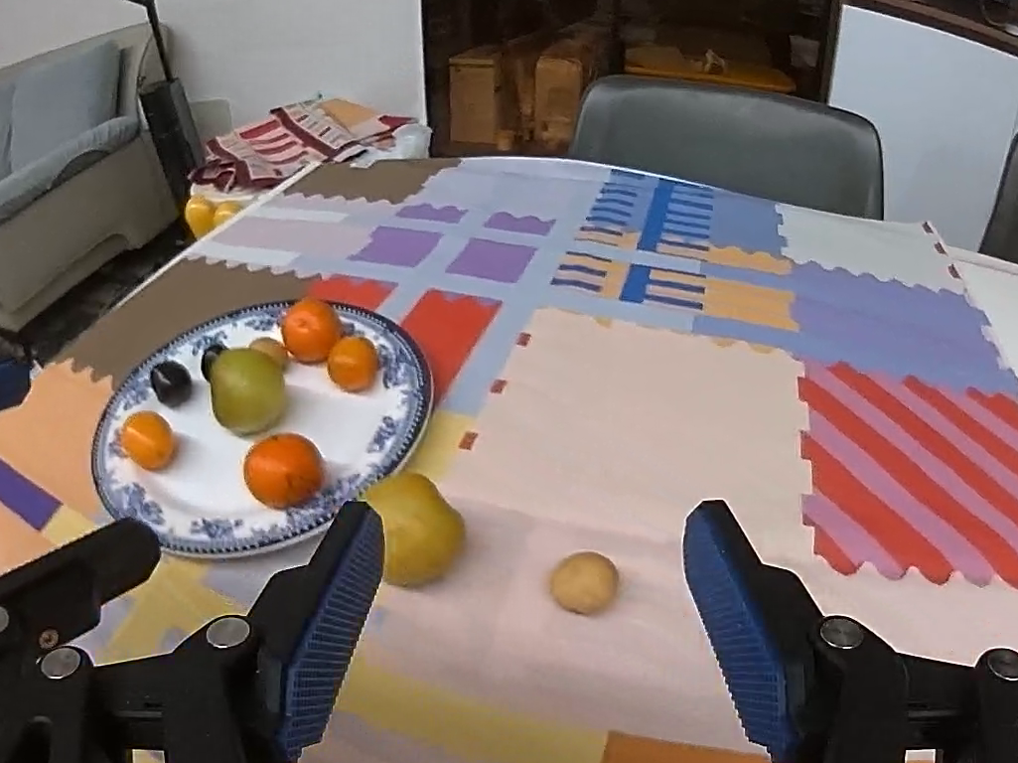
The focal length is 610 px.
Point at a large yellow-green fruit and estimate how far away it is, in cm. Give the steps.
Location: (422, 531)
Edges: (404, 472), (431, 580)
Span in pixels = √((431 - 404)² + (580 - 472)²) = 111 px
True span ≈ 4.8 cm
Distance = focal length × true span / span in pixels = 610 × 4.8 / 111 = 26.4 cm
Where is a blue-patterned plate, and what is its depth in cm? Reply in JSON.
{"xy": [202, 508], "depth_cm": 28.1}
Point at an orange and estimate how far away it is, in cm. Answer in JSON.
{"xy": [284, 472], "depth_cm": 27.1}
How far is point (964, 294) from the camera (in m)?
0.472
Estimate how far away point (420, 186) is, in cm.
63.5
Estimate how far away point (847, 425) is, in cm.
34.3
